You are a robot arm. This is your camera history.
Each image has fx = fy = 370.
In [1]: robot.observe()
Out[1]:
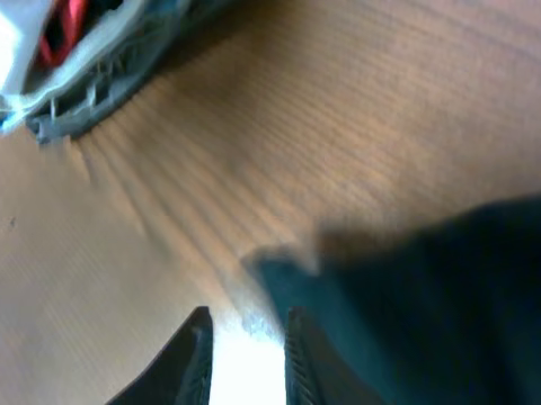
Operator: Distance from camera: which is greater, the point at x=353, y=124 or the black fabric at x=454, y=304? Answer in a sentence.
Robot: My answer is the point at x=353, y=124.
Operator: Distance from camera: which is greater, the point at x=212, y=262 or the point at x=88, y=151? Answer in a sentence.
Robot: The point at x=88, y=151, it's more distant.
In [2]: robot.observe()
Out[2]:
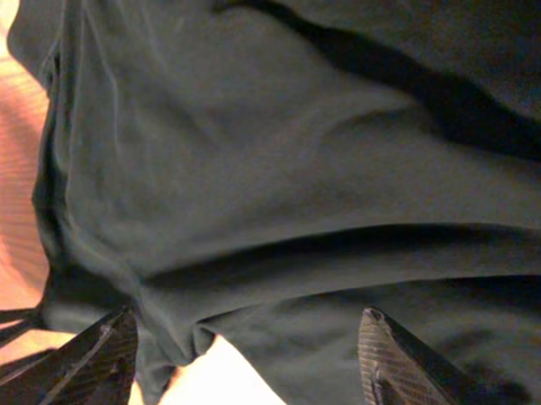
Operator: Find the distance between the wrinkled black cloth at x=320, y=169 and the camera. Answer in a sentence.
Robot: I'd estimate 20.3 centimeters.
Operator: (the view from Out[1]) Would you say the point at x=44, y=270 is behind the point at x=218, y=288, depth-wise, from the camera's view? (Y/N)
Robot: Y
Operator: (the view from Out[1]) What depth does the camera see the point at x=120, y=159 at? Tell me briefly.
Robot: Roughly 26.0 centimeters.
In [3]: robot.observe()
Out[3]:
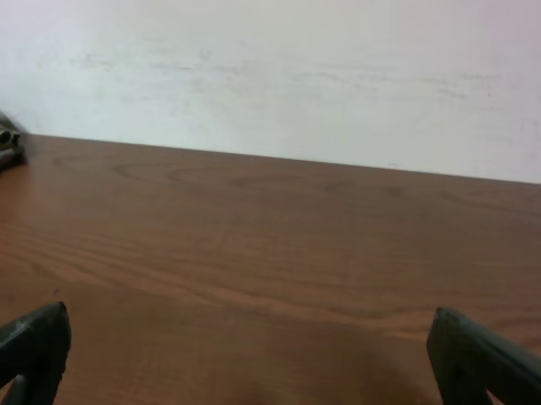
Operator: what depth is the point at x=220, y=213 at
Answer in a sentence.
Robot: I'd estimate 46.9 centimeters.
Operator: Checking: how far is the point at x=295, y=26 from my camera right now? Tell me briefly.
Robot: Close to 52.4 centimeters.
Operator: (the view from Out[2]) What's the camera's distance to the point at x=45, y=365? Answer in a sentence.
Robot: I'd estimate 6.0 centimeters.
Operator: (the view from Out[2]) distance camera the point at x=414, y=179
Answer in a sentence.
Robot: It's about 18.4 centimeters away.
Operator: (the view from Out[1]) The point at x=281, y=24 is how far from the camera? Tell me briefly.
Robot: Around 23.8 centimeters.
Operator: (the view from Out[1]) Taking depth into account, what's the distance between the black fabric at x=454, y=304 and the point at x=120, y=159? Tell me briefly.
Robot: Just about 22.7 centimeters.
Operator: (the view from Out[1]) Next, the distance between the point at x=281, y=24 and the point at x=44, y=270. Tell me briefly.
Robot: Just about 24.4 centimeters.
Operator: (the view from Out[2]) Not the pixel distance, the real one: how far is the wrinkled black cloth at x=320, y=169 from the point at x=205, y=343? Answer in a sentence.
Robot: My estimate is 15.7 centimeters.
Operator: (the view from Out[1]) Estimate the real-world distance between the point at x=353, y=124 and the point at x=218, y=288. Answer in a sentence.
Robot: It's about 12.0 centimeters.
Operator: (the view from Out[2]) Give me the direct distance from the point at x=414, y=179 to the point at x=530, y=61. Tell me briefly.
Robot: Roughly 6.6 centimeters in a straight line.
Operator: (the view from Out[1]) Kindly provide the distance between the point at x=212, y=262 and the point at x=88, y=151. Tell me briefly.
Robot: 14.3 centimeters or so.
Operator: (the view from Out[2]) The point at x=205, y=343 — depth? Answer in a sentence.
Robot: It's 26.6 centimeters away.
